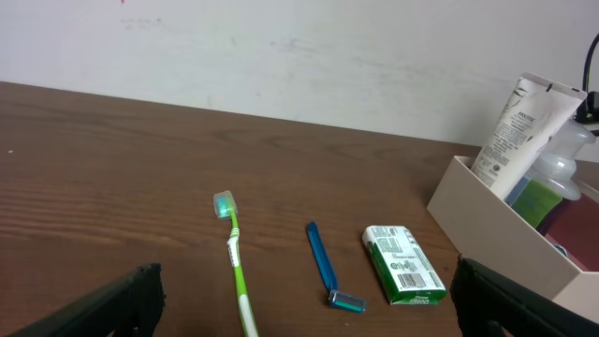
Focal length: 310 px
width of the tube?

That'd be about 54 mm.

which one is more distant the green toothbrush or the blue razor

That's the green toothbrush.

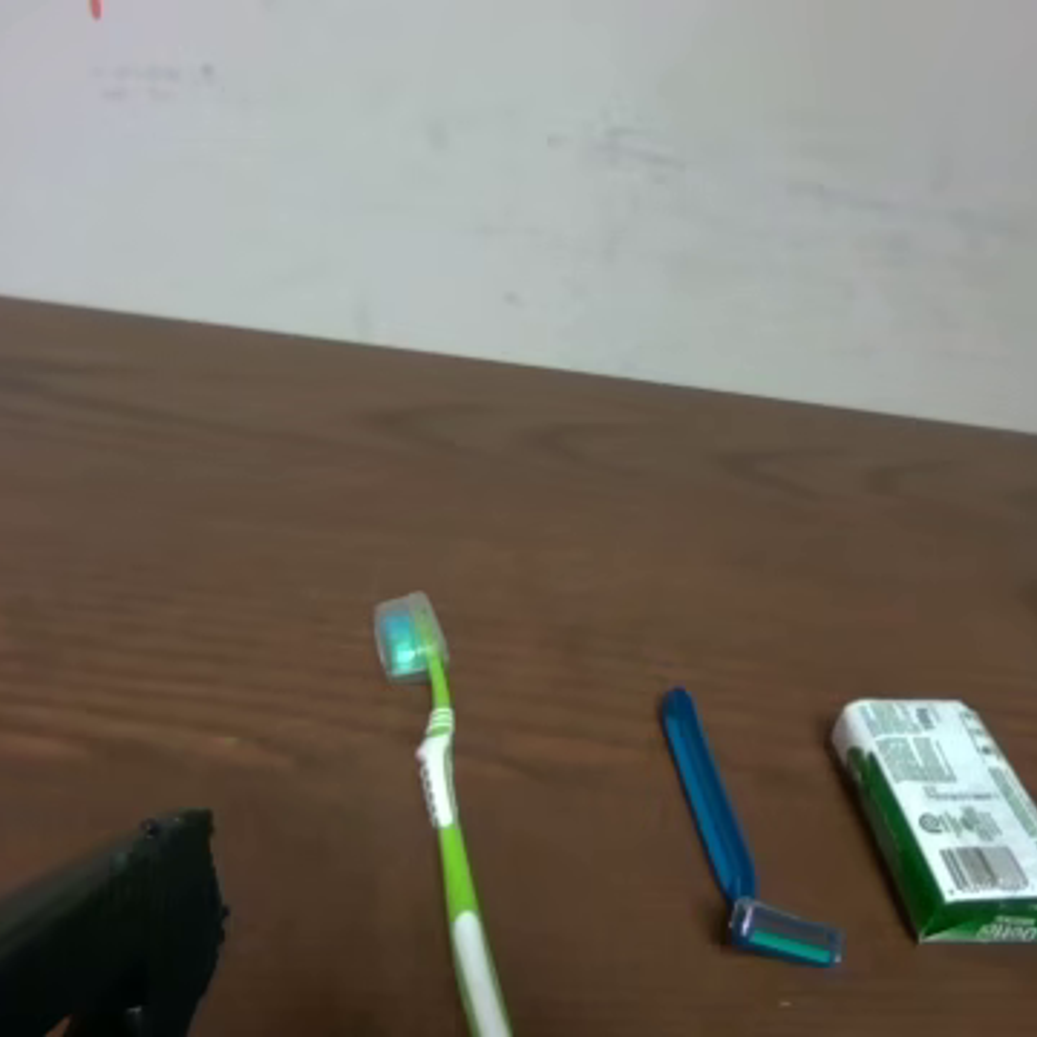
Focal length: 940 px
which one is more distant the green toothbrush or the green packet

That's the green toothbrush.

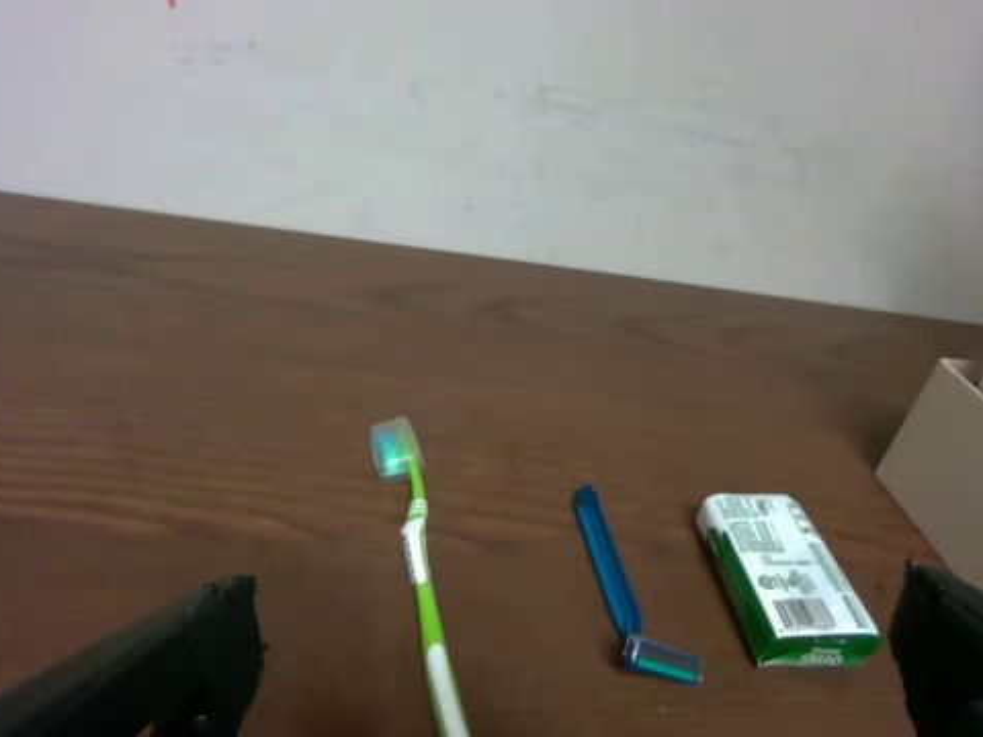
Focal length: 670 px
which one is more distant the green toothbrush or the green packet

That's the green toothbrush.

